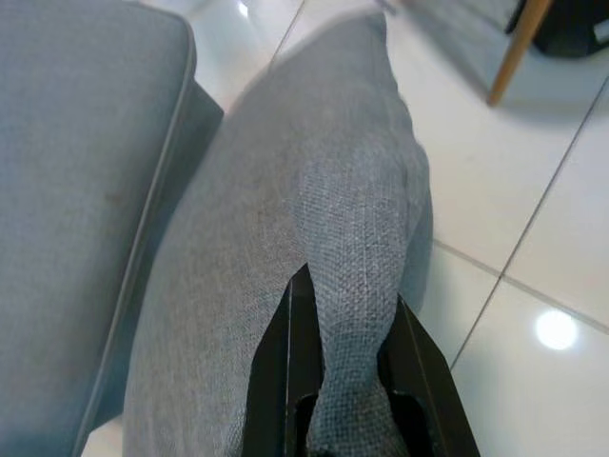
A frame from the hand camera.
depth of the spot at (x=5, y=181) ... 42.3 centimeters
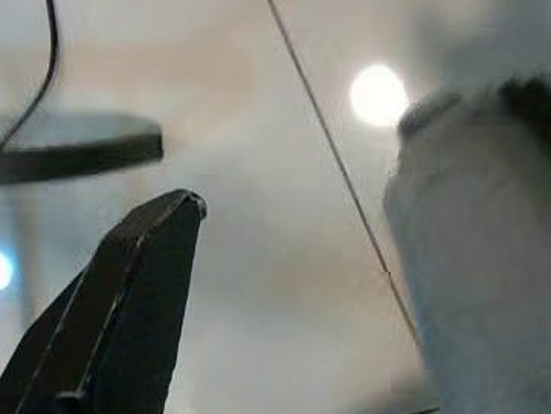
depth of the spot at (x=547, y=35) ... 49.0 centimeters
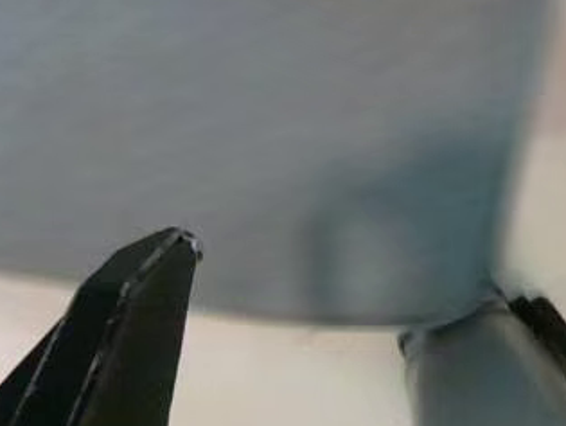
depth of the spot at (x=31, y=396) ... 7.8 centimeters
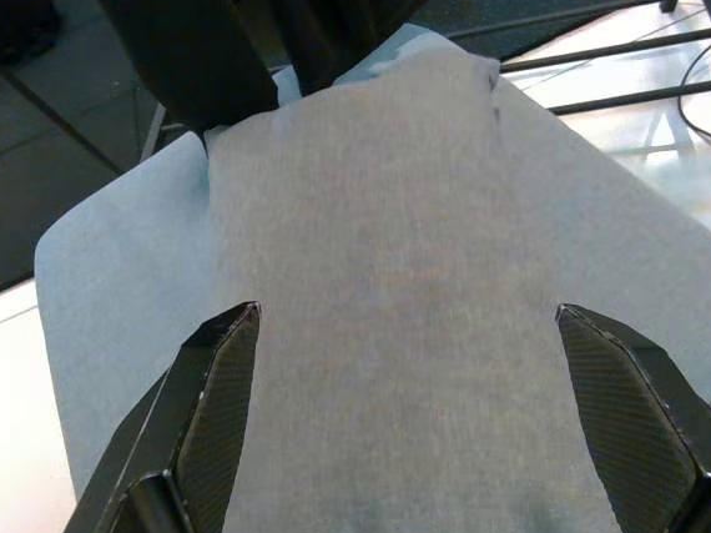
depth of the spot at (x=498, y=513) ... 20.8 centimeters
